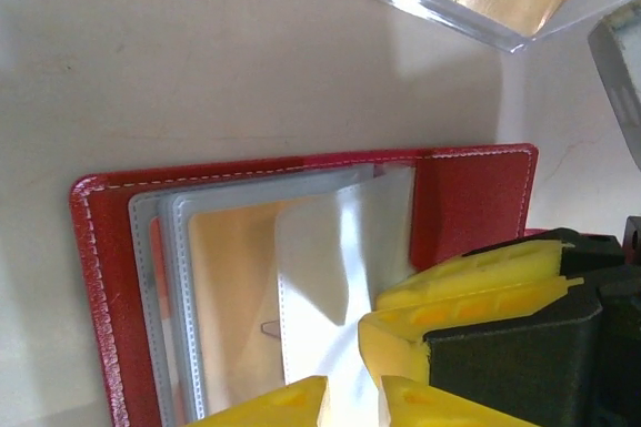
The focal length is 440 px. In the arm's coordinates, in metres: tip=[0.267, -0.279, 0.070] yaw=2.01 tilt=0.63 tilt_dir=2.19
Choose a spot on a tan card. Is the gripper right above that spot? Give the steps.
Tan card: pixel (230, 292)
Spot straight below the gripper: (265, 313)
Offset right in the picture ≈ -0.011 m
Offset up in the picture ≈ 0.010 m
Picture right, in the arm's axes = (cos(yaw), sin(yaw)) = (cos(2.01), sin(2.01)) = (-0.425, 0.905)
Picture up, in the arm's axes = (-sin(yaw), cos(yaw)) = (-0.905, -0.425)
Move = offset right × picture right + offset up × picture up = -0.011 × (-0.425, 0.905) + 0.010 × (-0.905, -0.425) = (-0.004, -0.014) m
Goal = tip + move = (0.267, -0.279) + (-0.004, -0.014) = (0.263, -0.293) m
Length of the move = √((-0.004)² + (-0.014)²) = 0.015 m
Lined up (within 0.02 m)? 0.015 < 0.02, so yes
